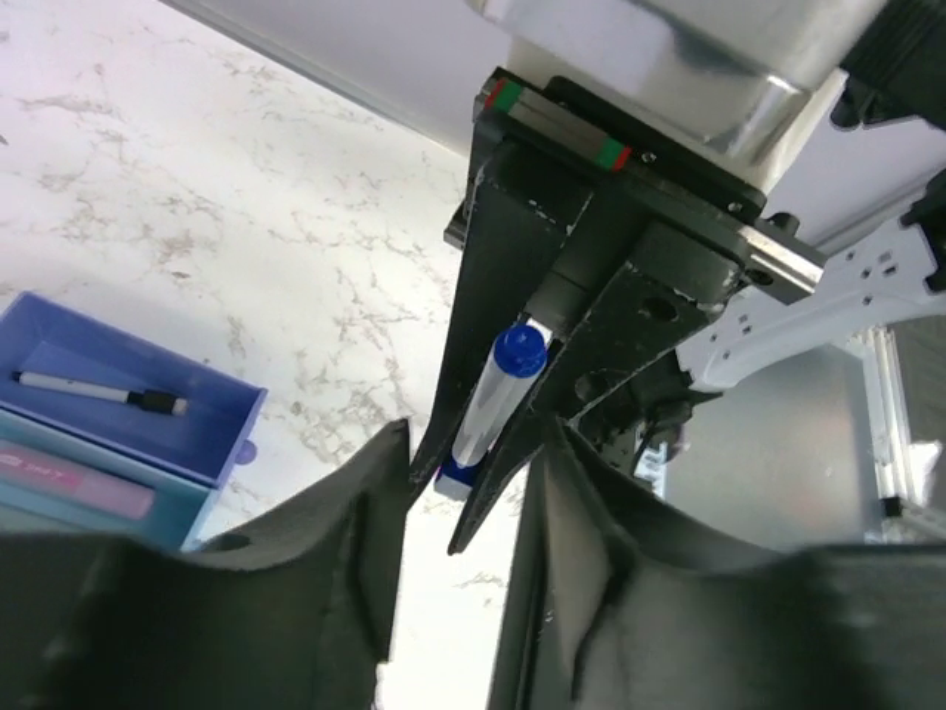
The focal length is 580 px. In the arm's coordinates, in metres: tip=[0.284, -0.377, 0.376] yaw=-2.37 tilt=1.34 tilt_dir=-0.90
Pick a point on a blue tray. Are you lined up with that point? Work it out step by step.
Blue tray: at (48, 339)
Where the gripper would land, going straight down: (475, 429)
Error right in the image ≈ -0.200 m
Error up in the image ≈ 0.147 m
Image right, in the arm's axes = (cos(yaw), sin(yaw)) = (cos(-2.37), sin(-2.37)) = (-0.717, -0.697)
Image up, in the arm's axes = (-sin(yaw), cos(yaw)) = (0.697, -0.717)
Move = error right · image right + error up · image up = -0.200 · (-0.717, -0.697) + 0.147 · (0.697, -0.717) = (0.246, 0.034) m
Goal = tip + move = (0.284, -0.377) + (0.246, 0.034) = (0.530, -0.343) m
Length of the move = √(0.246² + 0.034²) = 0.248 m
Lined up (within 0.02 m)? 0.248 ≥ 0.02, so no
